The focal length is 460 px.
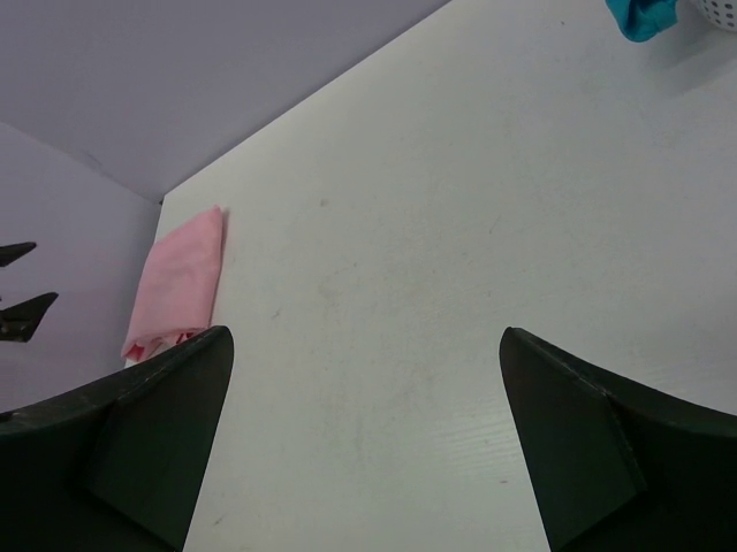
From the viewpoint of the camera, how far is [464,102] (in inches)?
21.81

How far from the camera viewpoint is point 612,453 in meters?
0.079

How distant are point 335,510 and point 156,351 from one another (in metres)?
0.457

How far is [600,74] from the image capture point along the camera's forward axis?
1.480 feet

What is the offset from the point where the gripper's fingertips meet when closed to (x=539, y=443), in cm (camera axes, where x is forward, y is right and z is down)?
(-3.6, 4.6, 2.4)

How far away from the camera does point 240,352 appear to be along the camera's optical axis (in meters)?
0.632

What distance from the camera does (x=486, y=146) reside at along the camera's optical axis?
505 mm

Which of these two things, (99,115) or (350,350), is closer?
(350,350)

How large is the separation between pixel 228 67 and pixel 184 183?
322 millimetres

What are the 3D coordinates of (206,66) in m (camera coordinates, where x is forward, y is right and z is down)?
(0.750, -0.266, -0.348)

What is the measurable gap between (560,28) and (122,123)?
0.764 meters

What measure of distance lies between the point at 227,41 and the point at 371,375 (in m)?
0.577

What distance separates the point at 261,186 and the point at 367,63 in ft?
0.869

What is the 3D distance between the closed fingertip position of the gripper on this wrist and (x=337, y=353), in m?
0.379

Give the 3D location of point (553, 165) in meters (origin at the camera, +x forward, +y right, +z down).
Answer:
(0.445, 0.185, -0.108)

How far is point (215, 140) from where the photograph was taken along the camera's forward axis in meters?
0.897

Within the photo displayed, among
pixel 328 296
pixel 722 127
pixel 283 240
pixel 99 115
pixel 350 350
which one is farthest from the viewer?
pixel 99 115

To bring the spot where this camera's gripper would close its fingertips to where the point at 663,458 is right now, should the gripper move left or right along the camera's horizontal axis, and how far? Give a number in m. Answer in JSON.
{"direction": "right", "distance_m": 0.046}

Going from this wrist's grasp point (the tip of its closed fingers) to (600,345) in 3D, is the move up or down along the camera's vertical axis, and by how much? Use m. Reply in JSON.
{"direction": "down", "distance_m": 0.038}

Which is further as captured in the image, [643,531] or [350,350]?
[350,350]

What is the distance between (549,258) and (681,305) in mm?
109

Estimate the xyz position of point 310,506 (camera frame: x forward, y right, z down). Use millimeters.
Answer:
(463, -57, 239)

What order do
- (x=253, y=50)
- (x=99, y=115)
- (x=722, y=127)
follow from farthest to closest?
(x=99, y=115) → (x=253, y=50) → (x=722, y=127)

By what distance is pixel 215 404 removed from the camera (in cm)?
13.5

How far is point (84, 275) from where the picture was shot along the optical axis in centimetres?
87.5

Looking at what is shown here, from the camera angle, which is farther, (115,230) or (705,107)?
(115,230)

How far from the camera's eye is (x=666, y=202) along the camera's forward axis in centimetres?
36.8
